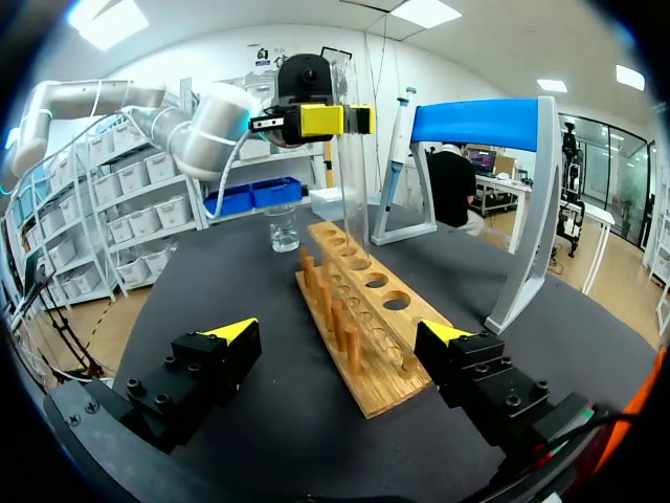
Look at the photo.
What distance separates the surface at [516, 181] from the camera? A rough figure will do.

1.31 m or so.

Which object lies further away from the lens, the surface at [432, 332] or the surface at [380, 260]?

The surface at [380, 260] is farther.

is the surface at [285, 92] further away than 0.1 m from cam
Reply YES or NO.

YES

